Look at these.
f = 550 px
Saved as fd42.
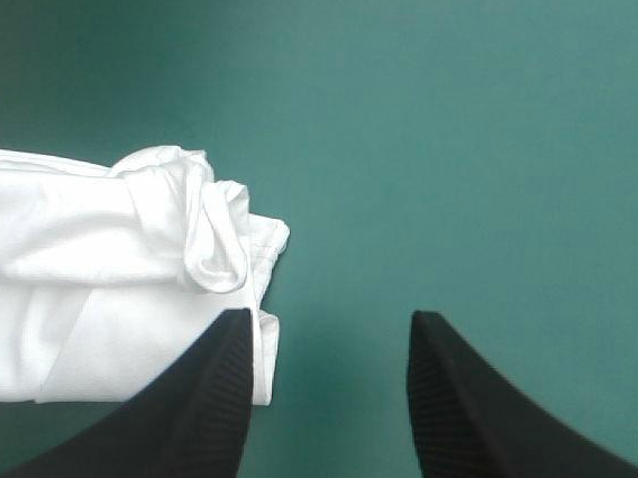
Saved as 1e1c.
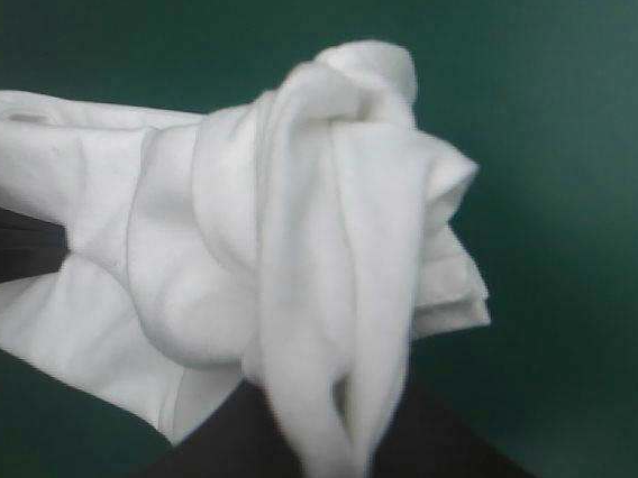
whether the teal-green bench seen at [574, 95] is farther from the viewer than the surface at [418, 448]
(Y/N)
Y
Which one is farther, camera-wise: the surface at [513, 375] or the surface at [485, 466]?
The surface at [513, 375]
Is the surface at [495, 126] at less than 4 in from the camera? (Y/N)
N
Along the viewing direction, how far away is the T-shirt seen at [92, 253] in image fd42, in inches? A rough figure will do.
12 in
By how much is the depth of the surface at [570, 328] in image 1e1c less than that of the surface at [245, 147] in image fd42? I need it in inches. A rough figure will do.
6 in
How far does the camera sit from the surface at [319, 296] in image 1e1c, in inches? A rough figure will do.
3 in
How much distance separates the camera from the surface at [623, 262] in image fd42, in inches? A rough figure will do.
13 in
